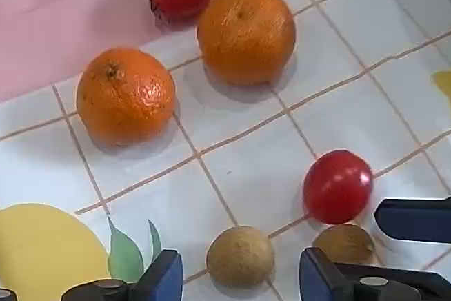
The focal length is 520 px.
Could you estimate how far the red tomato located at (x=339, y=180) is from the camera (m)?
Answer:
~0.213 m
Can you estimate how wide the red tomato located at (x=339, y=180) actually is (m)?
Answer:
~0.029 m
